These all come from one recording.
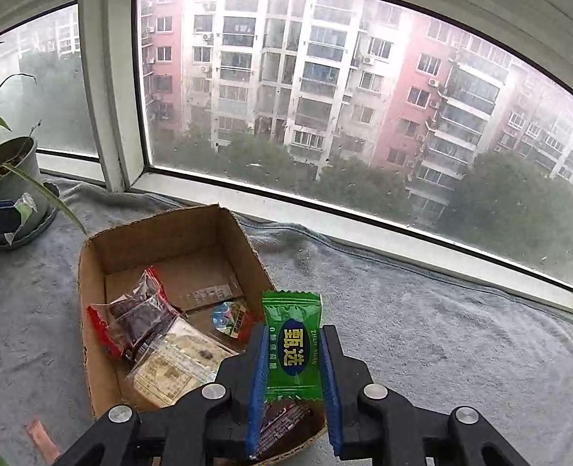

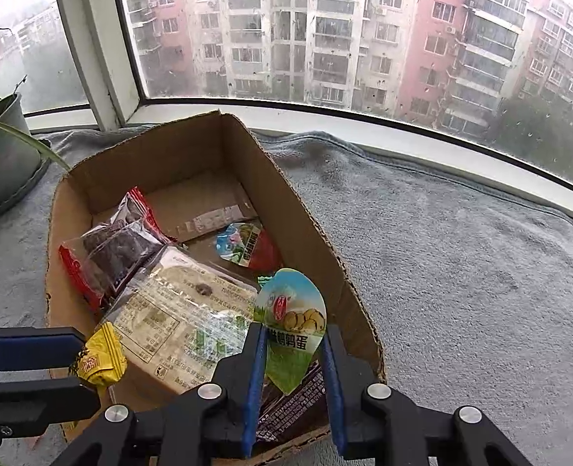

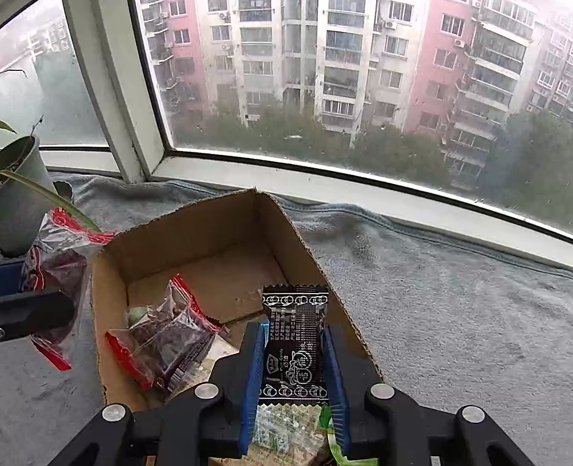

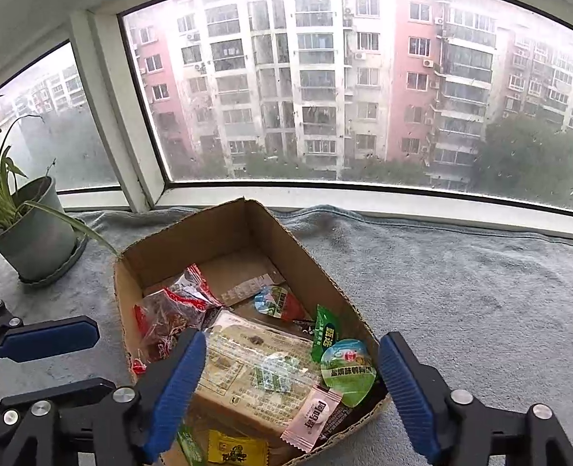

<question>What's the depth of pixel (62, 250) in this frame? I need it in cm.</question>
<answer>37.0</answer>
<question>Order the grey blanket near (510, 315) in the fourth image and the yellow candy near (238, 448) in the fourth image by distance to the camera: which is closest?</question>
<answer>yellow candy</answer>
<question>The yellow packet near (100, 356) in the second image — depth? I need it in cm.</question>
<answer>8.9</answer>
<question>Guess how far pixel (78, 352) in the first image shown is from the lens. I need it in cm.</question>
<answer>24.4</answer>
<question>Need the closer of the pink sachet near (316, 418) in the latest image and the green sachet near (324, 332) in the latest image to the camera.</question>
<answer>pink sachet</answer>
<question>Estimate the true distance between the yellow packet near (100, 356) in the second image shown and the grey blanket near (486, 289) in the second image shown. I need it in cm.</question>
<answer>26.8</answer>
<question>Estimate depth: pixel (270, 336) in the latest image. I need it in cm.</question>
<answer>23.4</answer>
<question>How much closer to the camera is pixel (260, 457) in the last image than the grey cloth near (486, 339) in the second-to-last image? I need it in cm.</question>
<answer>5.1</answer>
